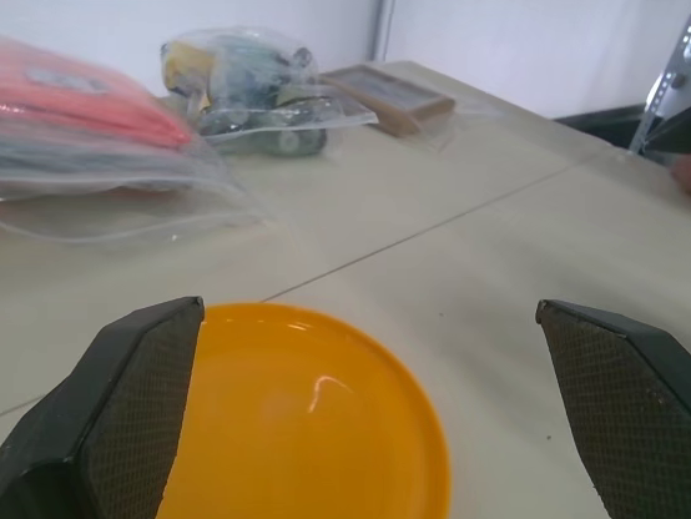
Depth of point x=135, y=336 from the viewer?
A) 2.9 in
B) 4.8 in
A
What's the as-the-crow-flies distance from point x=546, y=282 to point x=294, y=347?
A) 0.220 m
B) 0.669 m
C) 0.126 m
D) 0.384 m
A
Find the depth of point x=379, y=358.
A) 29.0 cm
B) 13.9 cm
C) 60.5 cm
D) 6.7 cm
A
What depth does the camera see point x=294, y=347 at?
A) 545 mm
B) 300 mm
B
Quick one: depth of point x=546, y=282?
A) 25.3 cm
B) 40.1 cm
B
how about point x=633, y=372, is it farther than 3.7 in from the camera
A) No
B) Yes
A
